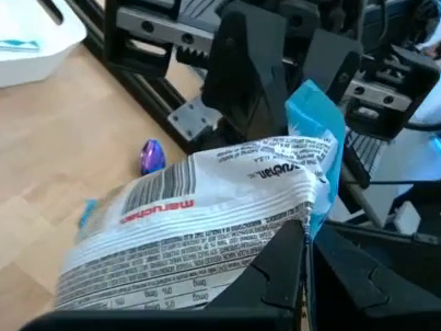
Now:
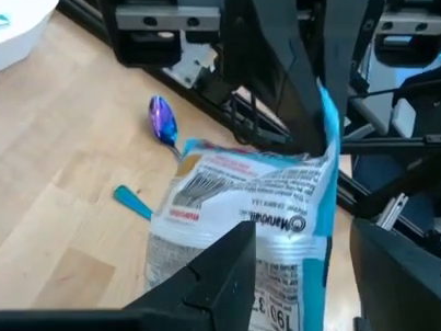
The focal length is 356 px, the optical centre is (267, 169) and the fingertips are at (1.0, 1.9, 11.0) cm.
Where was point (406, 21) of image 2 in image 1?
[376, 90]
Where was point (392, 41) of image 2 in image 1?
[364, 112]
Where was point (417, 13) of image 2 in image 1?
[387, 88]
